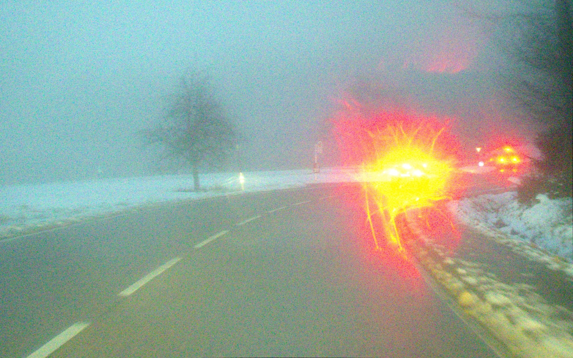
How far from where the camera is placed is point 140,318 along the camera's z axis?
963cm

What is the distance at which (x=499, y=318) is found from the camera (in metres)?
9.97

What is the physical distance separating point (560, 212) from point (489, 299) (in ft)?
54.5

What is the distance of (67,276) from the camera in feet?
40.7

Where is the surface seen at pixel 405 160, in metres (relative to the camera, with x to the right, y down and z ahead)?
(6.47, -0.81, 54.84)

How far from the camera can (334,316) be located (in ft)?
33.2

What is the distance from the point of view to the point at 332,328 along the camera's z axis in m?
9.54

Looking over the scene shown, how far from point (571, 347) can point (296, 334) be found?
7.81 ft

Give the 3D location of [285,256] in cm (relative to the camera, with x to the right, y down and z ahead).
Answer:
(1, 125, 1596)

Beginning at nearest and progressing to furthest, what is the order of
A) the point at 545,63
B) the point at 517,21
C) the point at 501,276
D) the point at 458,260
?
the point at 501,276 < the point at 458,260 < the point at 545,63 < the point at 517,21

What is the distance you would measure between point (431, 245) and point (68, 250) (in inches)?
245

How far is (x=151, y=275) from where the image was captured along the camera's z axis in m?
12.8

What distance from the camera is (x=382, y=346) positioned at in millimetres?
8667

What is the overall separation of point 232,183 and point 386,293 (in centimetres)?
3641

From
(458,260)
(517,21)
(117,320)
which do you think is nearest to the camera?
(117,320)

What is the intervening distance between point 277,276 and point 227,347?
5.11 metres

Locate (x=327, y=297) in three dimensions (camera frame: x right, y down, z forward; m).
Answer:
(0.48, 1.35, 11.38)

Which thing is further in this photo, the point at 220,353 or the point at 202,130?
the point at 202,130

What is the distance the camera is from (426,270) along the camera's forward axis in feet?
47.4

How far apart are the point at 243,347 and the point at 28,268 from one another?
19.4 ft

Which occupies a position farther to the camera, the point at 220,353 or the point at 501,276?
the point at 501,276

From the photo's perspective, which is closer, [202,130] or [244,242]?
[244,242]

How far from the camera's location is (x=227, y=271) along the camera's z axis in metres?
13.7
